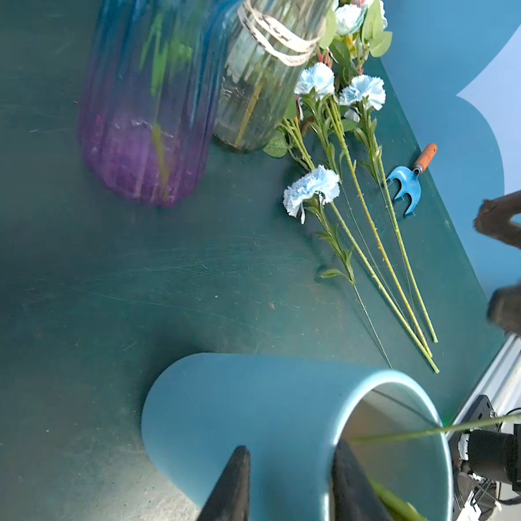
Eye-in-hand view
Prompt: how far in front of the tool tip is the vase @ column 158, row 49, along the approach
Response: The vase @ column 158, row 49 is 13.4 cm ahead.

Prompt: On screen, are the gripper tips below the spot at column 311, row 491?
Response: No.

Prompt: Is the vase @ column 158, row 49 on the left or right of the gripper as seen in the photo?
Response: Pretty sure it's left.

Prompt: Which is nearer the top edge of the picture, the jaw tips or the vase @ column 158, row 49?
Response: The vase @ column 158, row 49 is nearer the top of the picture than the jaw tips.

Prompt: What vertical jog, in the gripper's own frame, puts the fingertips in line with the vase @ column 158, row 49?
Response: A correction of 12.1 cm up.

